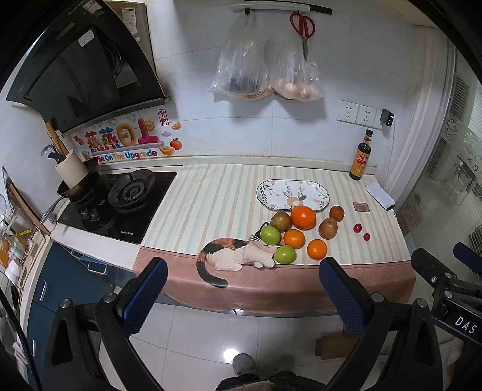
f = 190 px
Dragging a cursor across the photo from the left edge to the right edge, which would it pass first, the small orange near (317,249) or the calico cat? the calico cat
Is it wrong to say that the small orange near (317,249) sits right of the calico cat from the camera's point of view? no
